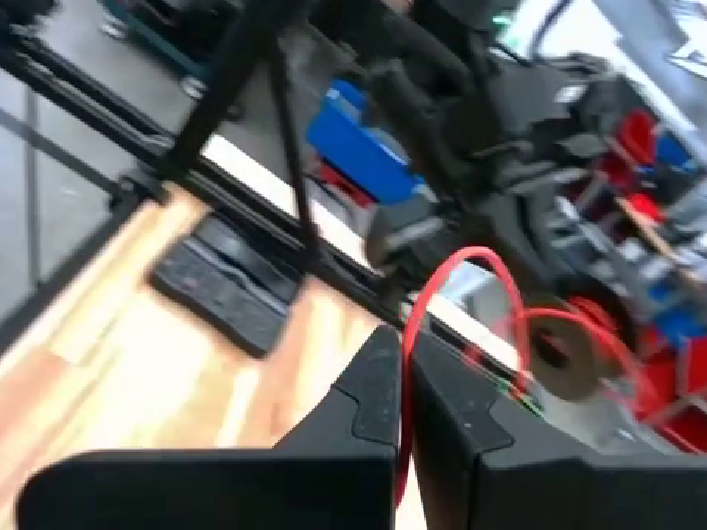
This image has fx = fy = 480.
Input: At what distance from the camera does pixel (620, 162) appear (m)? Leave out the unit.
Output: 4.205
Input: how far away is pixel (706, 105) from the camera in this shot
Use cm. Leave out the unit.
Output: 431.3
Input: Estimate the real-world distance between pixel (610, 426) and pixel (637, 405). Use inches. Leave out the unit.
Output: 9.5
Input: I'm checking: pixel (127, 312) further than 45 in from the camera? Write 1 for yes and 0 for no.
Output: 0
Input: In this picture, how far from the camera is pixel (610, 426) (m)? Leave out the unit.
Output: 3.010
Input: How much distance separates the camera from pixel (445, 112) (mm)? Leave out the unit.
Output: 321
